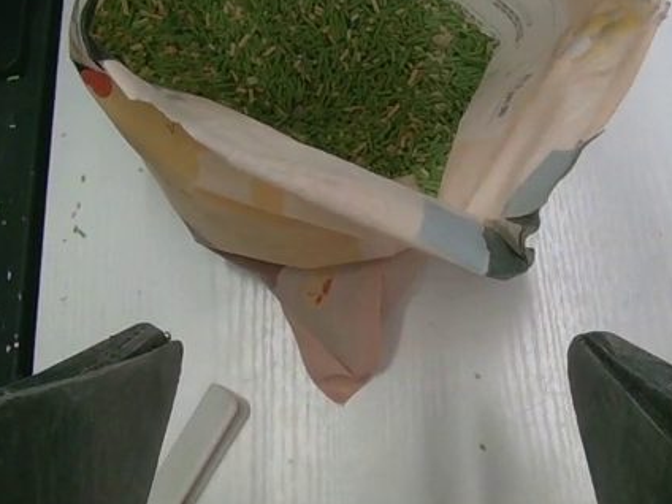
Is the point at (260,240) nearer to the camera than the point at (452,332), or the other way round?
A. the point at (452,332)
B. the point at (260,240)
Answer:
B.
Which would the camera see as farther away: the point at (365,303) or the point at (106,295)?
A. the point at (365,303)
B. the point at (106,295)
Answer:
B.
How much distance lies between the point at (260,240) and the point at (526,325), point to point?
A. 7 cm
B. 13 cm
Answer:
B.
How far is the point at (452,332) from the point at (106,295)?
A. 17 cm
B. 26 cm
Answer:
A.
